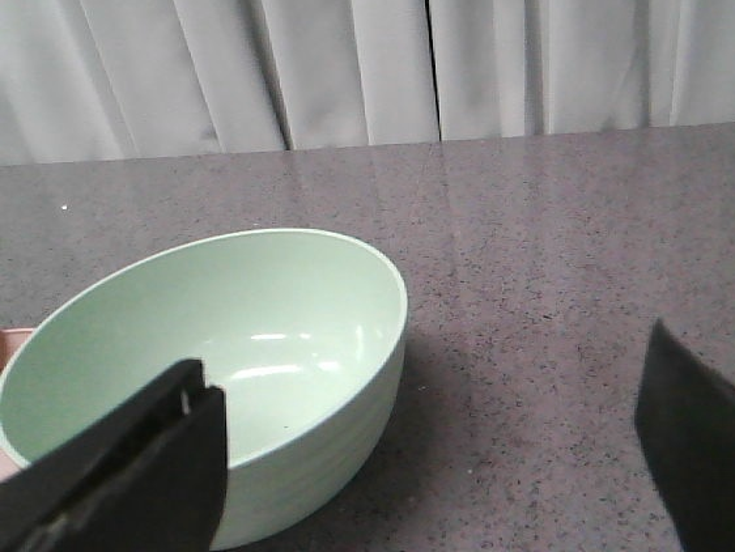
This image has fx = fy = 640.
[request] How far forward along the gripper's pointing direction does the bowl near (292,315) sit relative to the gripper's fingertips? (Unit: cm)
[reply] Something like 27.0 centimetres.
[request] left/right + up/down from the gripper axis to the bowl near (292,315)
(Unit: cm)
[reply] Move the gripper 8.4 centimetres to the left and 13.1 centimetres down.
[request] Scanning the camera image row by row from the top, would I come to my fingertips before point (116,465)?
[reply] Yes.
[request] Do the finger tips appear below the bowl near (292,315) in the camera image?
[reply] Yes.
